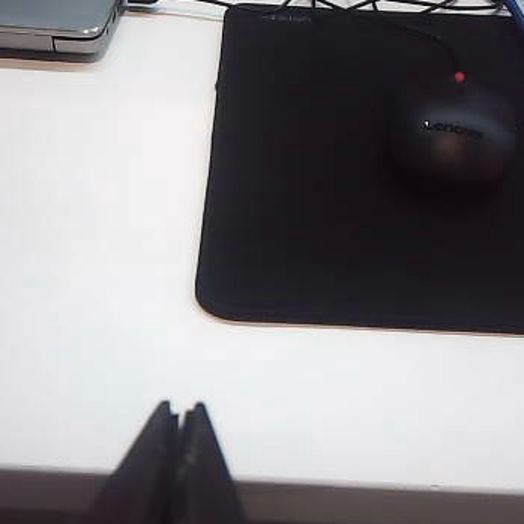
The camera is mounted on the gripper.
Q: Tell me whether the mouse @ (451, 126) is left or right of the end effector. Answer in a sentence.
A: Aligning the TCP with the mouse @ (451, 126) requires a shift to the right.
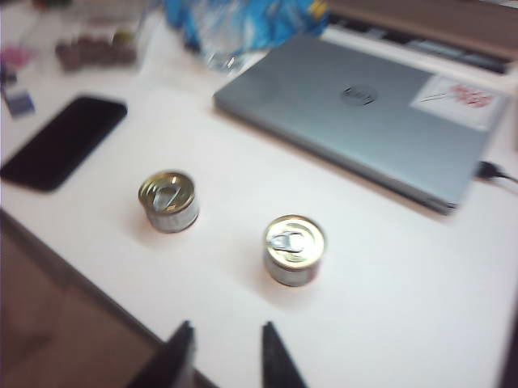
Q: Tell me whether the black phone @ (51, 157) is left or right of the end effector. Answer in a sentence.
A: Aligning the TCP with the black phone @ (51, 157) requires a shift to the left.
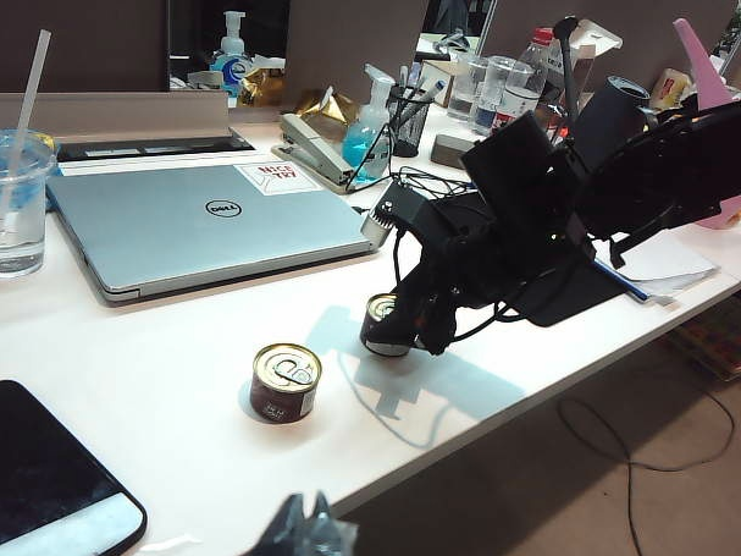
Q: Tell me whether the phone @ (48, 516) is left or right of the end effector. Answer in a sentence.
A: Aligning the TCP with the phone @ (48, 516) requires a shift to the left.
